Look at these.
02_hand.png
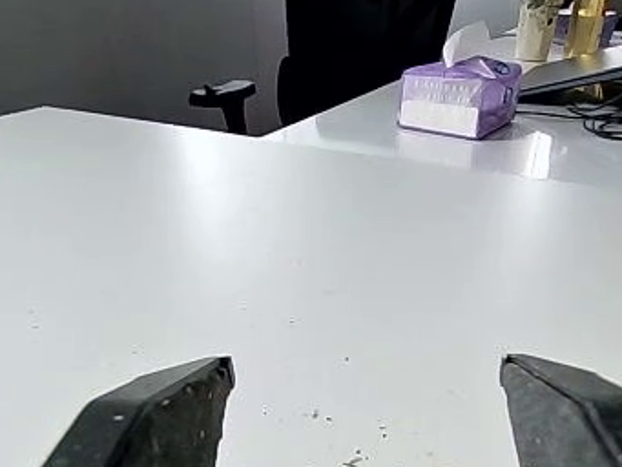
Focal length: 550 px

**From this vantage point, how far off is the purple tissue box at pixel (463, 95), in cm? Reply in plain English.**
That's 57.8 cm.

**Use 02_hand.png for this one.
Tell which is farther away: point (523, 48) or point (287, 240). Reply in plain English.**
Farther: point (523, 48)

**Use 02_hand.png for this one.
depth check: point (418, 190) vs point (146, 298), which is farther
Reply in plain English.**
I'd go with point (418, 190).

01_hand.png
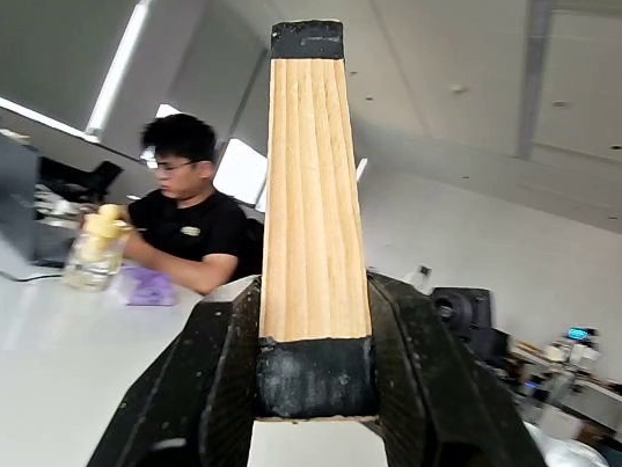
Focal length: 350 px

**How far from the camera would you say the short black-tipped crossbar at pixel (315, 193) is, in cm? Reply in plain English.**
The short black-tipped crossbar at pixel (315, 193) sits about 11.2 cm away.

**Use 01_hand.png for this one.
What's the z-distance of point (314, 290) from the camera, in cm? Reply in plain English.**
Around 9.3 cm.

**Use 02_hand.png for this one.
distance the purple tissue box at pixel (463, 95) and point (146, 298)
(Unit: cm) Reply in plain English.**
It's about 41.5 cm.

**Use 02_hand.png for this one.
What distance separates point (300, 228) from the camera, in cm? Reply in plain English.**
Point (300, 228) sits about 36.2 cm away.

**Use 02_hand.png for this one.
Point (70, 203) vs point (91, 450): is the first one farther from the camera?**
yes

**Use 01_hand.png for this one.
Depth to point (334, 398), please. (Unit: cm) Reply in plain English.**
Its depth is about 7.7 cm.

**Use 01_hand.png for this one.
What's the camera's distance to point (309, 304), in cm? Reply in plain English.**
About 9.0 cm.

